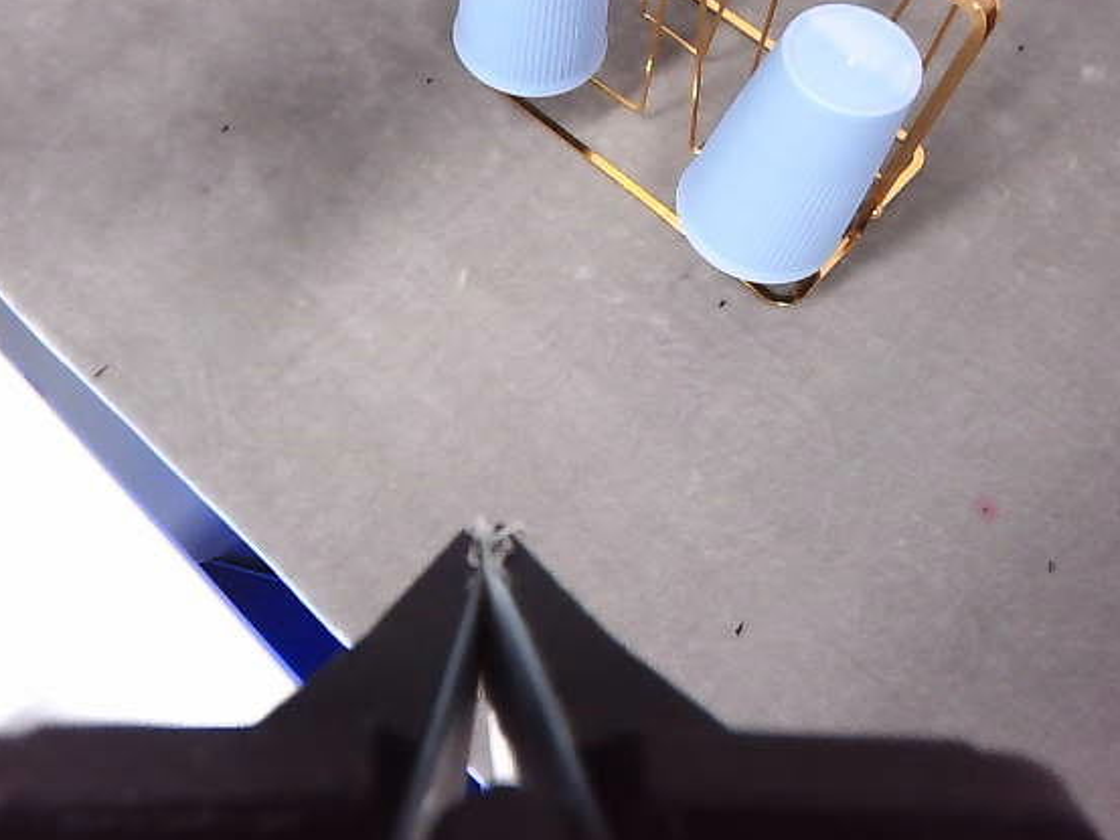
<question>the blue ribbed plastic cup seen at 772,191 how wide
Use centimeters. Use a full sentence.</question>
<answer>The true width of the blue ribbed plastic cup seen at 772,191 is 6.7 cm.</answer>
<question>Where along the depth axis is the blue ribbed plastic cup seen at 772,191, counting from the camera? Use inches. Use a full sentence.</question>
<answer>The z-distance from the camera to the blue ribbed plastic cup seen at 772,191 is 15.1 in.</answer>
